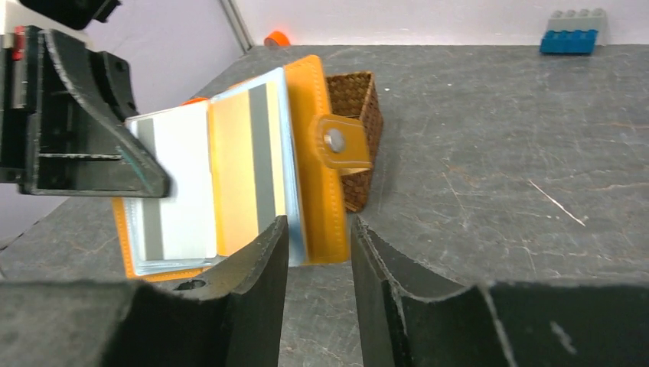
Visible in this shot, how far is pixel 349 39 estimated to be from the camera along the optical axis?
730mm

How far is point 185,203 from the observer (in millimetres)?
189

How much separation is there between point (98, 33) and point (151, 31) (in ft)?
0.358

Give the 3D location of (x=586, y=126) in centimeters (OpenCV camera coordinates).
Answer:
(30.5, -6.7, 37.9)

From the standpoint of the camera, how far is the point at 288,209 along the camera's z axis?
15.5cm

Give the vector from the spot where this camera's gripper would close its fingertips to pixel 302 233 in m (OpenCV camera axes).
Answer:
(-0.008, 0.006, 0.003)

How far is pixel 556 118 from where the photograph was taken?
401 millimetres

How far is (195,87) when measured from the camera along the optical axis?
849mm

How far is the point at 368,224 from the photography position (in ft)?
1.229

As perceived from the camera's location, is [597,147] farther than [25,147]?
Yes

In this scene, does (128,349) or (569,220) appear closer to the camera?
(128,349)

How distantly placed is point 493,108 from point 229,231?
40.7cm

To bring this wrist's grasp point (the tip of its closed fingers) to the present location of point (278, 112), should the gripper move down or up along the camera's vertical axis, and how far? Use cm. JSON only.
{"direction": "up", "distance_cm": 5.1}

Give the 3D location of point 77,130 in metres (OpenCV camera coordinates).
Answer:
(-0.155, -0.034, 0.207)

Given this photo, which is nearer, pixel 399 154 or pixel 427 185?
pixel 427 185

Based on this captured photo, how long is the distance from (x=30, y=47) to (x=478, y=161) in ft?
1.344

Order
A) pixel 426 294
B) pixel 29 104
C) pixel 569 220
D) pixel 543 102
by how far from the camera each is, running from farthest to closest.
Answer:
pixel 543 102 > pixel 569 220 > pixel 29 104 > pixel 426 294

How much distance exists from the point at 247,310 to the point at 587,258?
32.5cm

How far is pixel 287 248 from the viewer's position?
13.6cm

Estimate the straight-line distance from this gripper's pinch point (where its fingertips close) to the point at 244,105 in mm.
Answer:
73

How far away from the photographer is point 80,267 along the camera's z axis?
467 mm

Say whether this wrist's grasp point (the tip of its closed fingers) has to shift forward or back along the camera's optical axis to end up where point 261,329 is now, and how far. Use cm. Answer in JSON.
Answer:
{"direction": "back", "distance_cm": 6.5}

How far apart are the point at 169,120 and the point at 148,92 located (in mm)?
671

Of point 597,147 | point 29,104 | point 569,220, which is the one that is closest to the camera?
point 29,104

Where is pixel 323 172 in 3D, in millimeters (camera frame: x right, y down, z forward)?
(0, -6, 154)

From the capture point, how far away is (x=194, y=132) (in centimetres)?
18.8

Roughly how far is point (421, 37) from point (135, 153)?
1.969 feet
